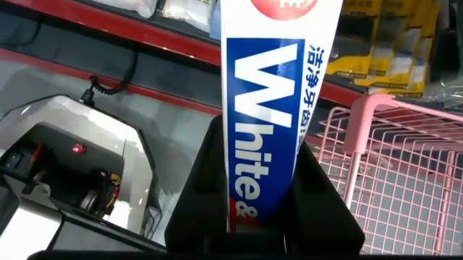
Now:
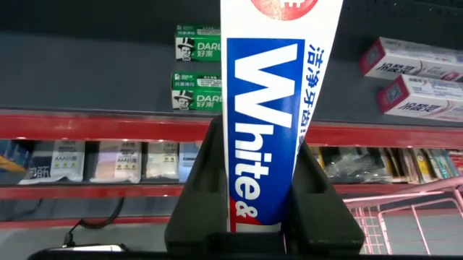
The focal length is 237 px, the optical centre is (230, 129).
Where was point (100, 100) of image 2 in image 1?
out of view
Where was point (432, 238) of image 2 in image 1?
out of view
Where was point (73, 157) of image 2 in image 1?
out of view
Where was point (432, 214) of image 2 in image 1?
out of view
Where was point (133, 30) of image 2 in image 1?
out of view
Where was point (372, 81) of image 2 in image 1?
out of view
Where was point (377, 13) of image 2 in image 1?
out of view
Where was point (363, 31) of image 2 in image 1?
out of view
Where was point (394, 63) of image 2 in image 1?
out of view
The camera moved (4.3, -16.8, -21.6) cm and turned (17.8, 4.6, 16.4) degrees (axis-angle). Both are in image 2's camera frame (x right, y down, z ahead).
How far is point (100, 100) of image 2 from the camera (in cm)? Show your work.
Match in image 1: out of view, so can't triangulate
Estimated depth ~ 33.5 cm
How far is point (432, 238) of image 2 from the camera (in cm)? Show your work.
Match in image 1: out of view, so can't triangulate
Estimated depth ~ 125.3 cm
